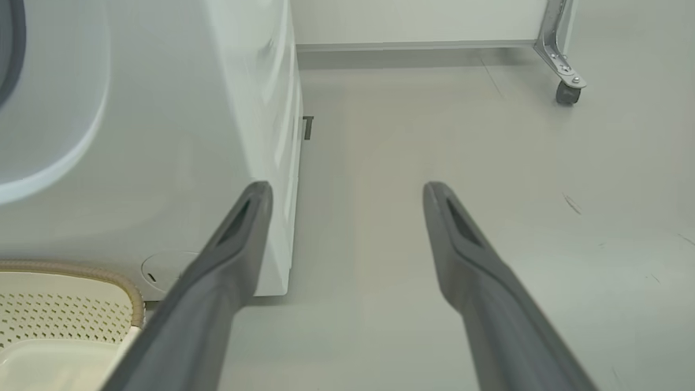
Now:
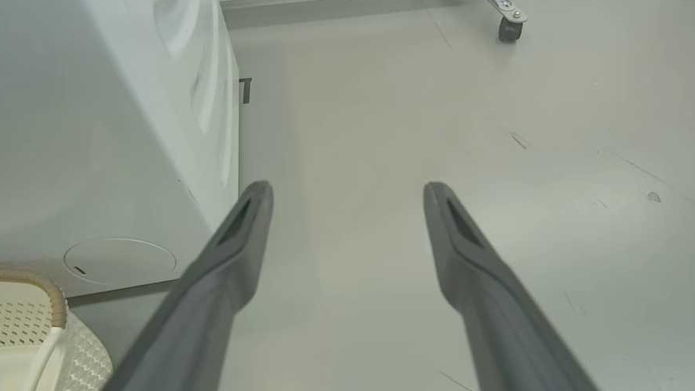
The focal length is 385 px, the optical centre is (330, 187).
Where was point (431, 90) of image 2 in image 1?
[485, 145]
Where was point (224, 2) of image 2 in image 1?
[298, 45]
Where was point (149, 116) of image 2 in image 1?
[246, 151]
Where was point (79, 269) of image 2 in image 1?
[151, 276]
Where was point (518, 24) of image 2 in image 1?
[577, 89]
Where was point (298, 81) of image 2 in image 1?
[357, 124]
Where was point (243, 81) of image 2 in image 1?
[306, 118]
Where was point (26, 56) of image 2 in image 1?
[160, 93]
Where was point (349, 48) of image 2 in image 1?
[407, 97]
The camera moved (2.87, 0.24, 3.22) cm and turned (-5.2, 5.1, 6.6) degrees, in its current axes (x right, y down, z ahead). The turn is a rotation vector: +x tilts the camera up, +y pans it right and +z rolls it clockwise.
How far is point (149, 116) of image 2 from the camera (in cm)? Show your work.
Match in image 1: (246, 151)
Lens distortion: small
Without the rotation = (246, 151) rotated by (5.2, -5.1, -6.6) degrees = (202, 126)
Disparity in x = 202 - 149 = 53 px
Pixels from centre = 202 - 330 = -128 px
Depth = (focal length * move right - pixels from centre * move ahead) / disparity = (385 * 2.87 - (-128) * 3.22) / 53 = (1104.95 - (-412.16)) / 53 = 1517.11 / 53 = 28.6 cm
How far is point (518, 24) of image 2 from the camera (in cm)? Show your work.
Match in image 1: (577, 89)
Lens distortion: small
Without the rotation = (577, 89) rotated by (5.2, -5.1, -6.6) degrees = (523, 31)
Disparity in y = 31 - 24 = 7 px, too small to triangulate
Estimated depth: about 78.0 cm
